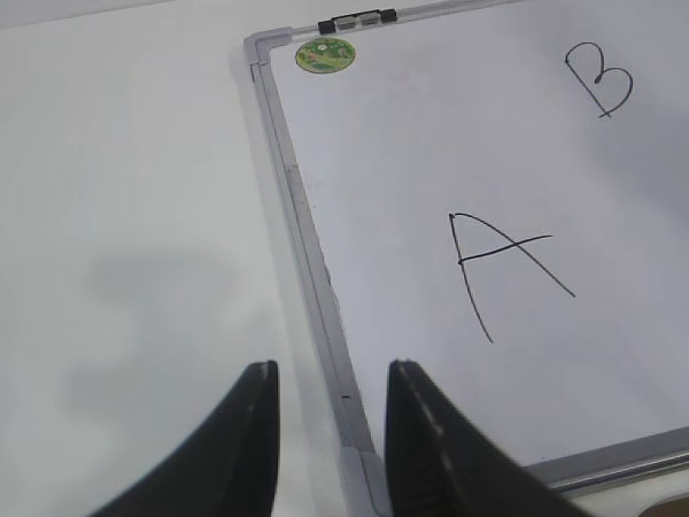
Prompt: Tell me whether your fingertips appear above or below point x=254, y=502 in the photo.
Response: above

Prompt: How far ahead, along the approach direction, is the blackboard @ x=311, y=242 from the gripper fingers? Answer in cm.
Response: ~29.7 centimetres

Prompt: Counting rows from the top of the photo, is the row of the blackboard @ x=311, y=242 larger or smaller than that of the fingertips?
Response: smaller

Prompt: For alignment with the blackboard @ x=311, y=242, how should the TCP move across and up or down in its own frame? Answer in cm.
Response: 1.2 centimetres to the left, 6.8 centimetres down

